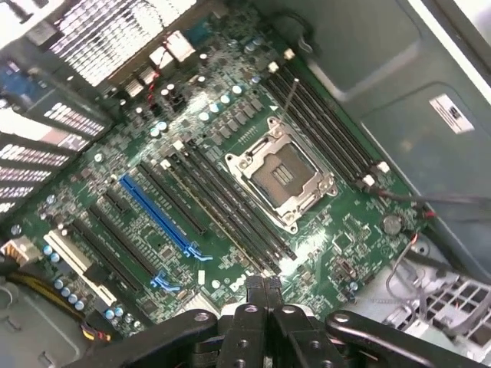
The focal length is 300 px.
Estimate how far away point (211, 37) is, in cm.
29.5
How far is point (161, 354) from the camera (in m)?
0.081
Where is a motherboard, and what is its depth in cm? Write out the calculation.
Pixel: (232, 172)
Opposite edges: (94, 312), (337, 105)
Apparent size = √((337 − 94)² + (312 − 105)²) = 319 px
Real size ≈ 31.1 cm
Distance = focal length × real size ÷ apparent size = 300 × 31.1 ÷ 319 = 29.2 cm
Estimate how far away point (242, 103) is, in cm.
29.6
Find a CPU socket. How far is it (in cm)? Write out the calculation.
Pixel: (280, 172)
Opposite edges: (255, 143), (311, 207)
Apparent size = √((311 − 255)² + (207 − 143)²) = 85 px
Real size ≈ 8.4 cm
Distance = focal length × real size ÷ apparent size = 300 × 8.4 ÷ 85 = 29.6 cm
